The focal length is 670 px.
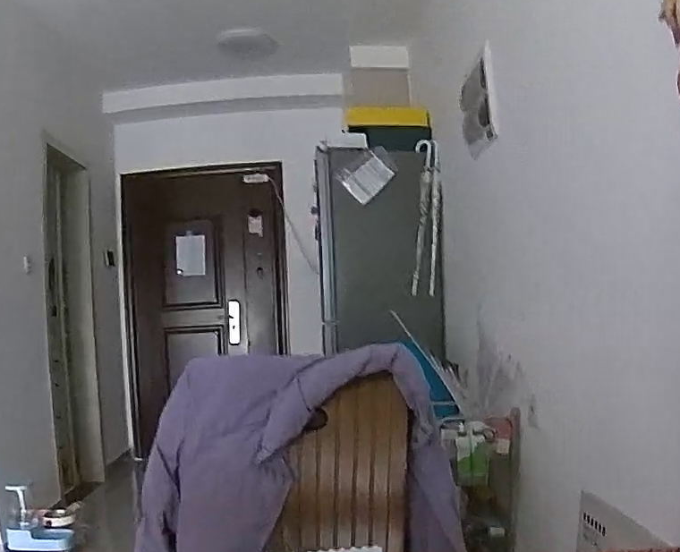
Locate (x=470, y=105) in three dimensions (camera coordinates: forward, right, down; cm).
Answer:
(239.2, 48.0, -65.0)

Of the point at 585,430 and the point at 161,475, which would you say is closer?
the point at 161,475

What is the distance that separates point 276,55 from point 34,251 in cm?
195.1

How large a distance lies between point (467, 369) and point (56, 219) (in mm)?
2492

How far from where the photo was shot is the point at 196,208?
4.764 m

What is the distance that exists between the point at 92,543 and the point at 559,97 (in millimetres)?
2577

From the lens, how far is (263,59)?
412.7 cm

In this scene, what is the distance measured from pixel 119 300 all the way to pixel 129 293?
0.391ft

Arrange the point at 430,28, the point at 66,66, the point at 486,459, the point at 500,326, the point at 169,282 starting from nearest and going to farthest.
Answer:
the point at 486,459 < the point at 500,326 < the point at 430,28 < the point at 66,66 < the point at 169,282

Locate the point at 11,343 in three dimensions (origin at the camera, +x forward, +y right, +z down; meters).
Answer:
(2.787, -1.494, 0.252)

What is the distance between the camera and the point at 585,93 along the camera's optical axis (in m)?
1.445

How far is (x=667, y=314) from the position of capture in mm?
1123

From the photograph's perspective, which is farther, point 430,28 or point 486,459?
point 430,28

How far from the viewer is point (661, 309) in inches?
45.10

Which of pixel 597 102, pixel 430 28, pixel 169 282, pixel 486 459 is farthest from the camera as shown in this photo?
pixel 169 282

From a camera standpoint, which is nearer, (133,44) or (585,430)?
(585,430)

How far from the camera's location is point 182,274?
15.490ft

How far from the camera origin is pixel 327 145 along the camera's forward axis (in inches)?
123.00

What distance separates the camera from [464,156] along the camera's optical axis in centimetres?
261.0

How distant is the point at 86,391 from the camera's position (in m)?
3.782

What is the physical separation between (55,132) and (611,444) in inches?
131.60

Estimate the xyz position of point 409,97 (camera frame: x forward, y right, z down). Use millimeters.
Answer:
(3696, 400, -1027)

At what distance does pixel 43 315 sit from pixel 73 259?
2.384 feet
